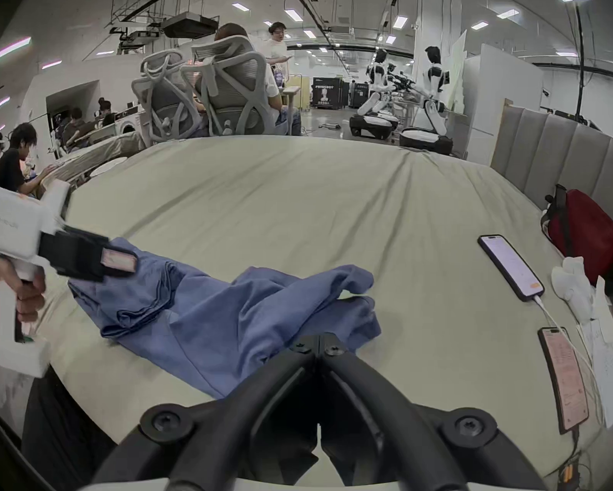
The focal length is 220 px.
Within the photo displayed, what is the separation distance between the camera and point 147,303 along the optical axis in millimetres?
203

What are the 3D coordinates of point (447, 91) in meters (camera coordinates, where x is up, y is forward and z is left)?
(2.213, 2.158, -1.983)

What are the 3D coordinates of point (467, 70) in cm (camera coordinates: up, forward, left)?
(251.0, 185.4, -225.6)

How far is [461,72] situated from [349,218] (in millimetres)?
3691

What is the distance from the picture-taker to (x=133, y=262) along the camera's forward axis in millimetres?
237

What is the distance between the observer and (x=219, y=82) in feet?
2.729

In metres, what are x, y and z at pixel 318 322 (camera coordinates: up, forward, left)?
(-0.059, 0.161, -0.009)

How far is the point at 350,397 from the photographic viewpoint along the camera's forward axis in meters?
0.061

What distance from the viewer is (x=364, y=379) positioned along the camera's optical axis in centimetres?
6.7

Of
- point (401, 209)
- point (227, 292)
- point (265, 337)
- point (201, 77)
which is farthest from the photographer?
point (201, 77)

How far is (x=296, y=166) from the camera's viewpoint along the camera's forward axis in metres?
0.603

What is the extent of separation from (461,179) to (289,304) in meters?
0.715

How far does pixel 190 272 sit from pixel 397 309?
255 mm

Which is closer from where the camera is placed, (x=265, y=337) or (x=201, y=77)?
(x=265, y=337)

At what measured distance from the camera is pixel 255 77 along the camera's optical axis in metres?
0.854

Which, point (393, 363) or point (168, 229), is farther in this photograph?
point (168, 229)

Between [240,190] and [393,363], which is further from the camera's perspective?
[240,190]

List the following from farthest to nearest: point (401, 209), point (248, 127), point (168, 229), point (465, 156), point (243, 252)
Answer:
1. point (465, 156)
2. point (248, 127)
3. point (401, 209)
4. point (168, 229)
5. point (243, 252)

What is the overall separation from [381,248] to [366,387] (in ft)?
0.918

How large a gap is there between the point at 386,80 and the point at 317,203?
11.297 feet

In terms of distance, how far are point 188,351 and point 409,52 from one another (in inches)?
308.79

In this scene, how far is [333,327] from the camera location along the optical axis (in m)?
0.157

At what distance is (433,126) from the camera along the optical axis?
2212 mm
